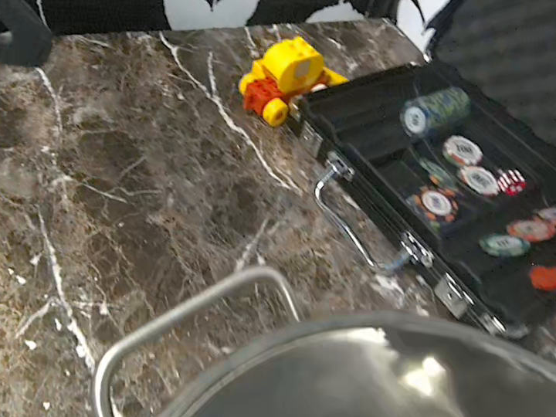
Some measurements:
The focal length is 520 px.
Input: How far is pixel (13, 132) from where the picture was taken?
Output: 48.2 centimeters
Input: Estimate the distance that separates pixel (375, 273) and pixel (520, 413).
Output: 22.4 centimeters
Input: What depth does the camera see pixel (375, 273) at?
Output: 47.4 centimeters
